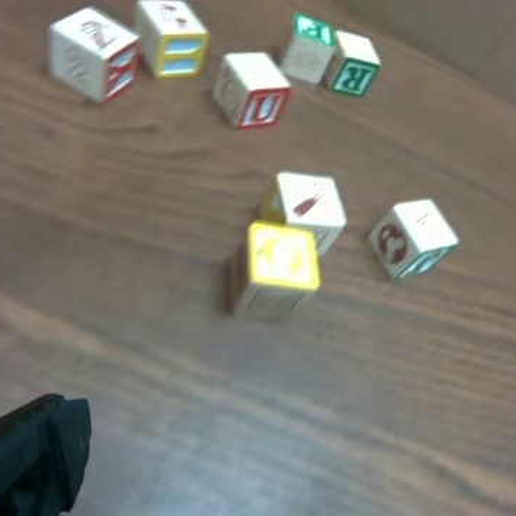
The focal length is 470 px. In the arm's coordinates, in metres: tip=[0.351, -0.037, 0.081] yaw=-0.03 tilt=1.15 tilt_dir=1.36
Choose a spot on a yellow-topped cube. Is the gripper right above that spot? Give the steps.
Yellow-topped cube: pixel (275, 281)
Going straight down, the gripper lands at: (199, 502)
Offset right in the picture ≈ 0.013 m
Offset up in the picture ≈ 0.076 m
Picture right, in the arm's axes = (cos(yaw), sin(yaw)) = (cos(-0.03), sin(-0.03)) = (1.000, -0.030)
Picture up, in the arm's axes = (-sin(yaw), cos(yaw)) = (0.030, 1.000)
Move = offset right × picture right + offset up × picture up = 0.013 × (1.000, -0.030) + 0.076 × (0.030, 1.000) = (0.015, 0.076) m
Target = tip + move = (0.351, -0.037) + (0.015, 0.076) = (0.366, 0.039) m
Distance to move = √(0.015² + 0.076²) = 0.077 m
Lined up (within 0.02 m)? 0.077 ≥ 0.02, so no
